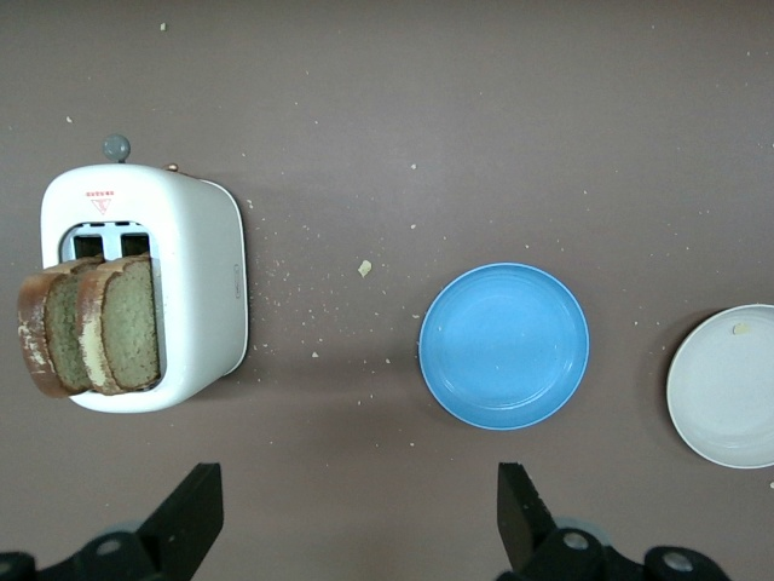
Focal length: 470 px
Regarding the picture, is the toaster down or up from the blue plate near (503, 338)?
A: up
B: down
Answer: A
Does moving the bread slice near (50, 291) to where the blue plate near (503, 338) is mean moving it farther from the camera or closer to the camera?
A: farther
B: closer
Answer: A
Taking the toaster as reference, does the blue plate near (503, 338) lie to the right or left of it in the picture?
A: right
B: left
Answer: A
